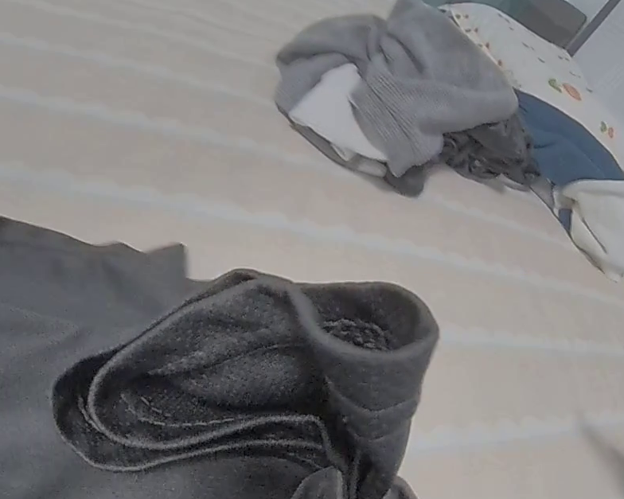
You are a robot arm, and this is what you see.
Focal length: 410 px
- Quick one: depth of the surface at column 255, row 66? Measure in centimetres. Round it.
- Approximately 42 cm
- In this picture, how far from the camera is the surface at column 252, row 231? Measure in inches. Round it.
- Approximately 11 in
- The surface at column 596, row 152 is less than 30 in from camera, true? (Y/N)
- Y
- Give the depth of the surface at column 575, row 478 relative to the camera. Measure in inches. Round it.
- Approximately 10 in
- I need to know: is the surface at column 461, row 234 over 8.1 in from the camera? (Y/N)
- Y
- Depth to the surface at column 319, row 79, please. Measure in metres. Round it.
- Approximately 0.38 m
